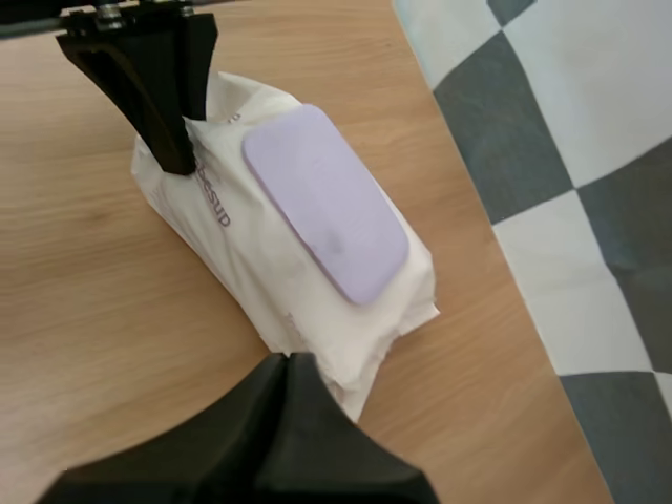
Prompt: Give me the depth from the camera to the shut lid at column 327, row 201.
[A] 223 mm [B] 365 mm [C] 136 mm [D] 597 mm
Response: [A] 223 mm

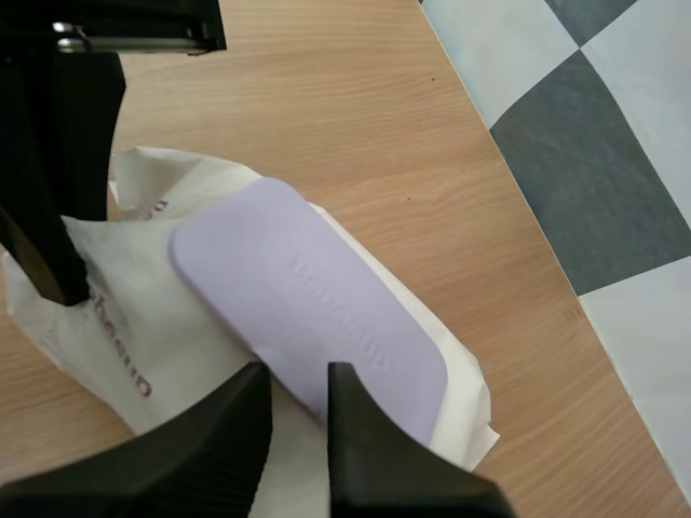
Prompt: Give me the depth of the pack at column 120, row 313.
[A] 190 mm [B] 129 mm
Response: [B] 129 mm

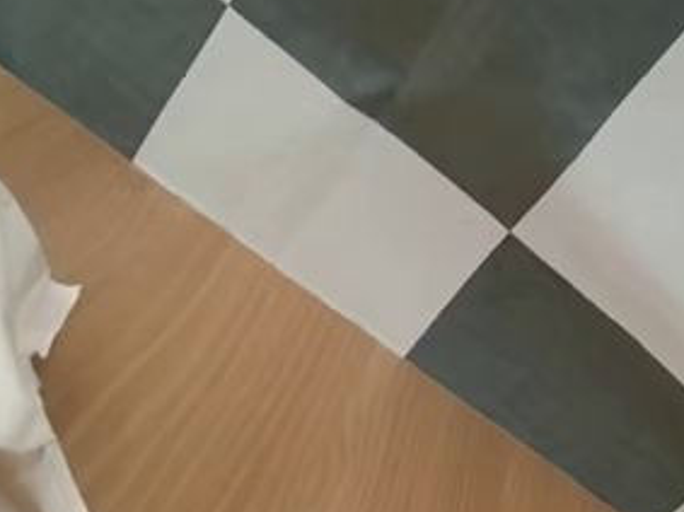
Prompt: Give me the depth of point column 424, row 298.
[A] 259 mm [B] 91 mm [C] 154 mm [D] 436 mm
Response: [D] 436 mm

